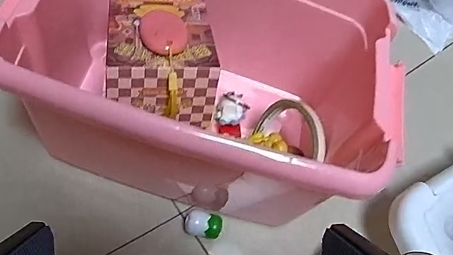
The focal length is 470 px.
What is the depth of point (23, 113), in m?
0.433
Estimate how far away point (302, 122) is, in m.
0.408
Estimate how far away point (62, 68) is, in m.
0.396
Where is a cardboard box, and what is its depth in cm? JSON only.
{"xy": [135, 73], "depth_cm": 33.5}
